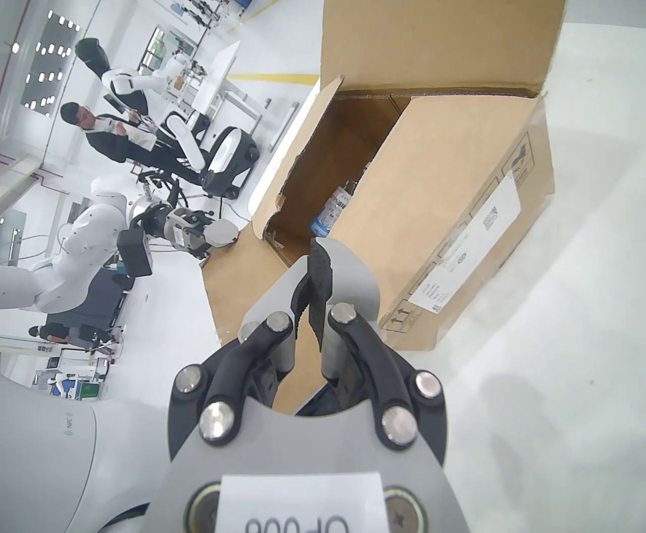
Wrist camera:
- Between the surface at x=460, y=105 and the surface at x=165, y=346, which is further from where the shot was taken?
A) the surface at x=460, y=105 B) the surface at x=165, y=346
- B)
- For this image, determine the depth of the surface at x=87, y=75.
A) 584.8 cm B) 277.9 cm C) 403.1 cm
- C)
- I'm trying to figure out if the surface at x=562, y=213 or the surface at x=182, y=288 is closer to the camera. Which?
A) the surface at x=562, y=213 B) the surface at x=182, y=288
- A)
- Out of the surface at x=506, y=247 and the surface at x=335, y=137, which is closer in?
A) the surface at x=335, y=137 B) the surface at x=506, y=247
- B)
- Straight-line distance, the surface at x=506, y=247 to the surface at x=87, y=75?
A) 1129.4 cm B) 667.8 cm
- B)
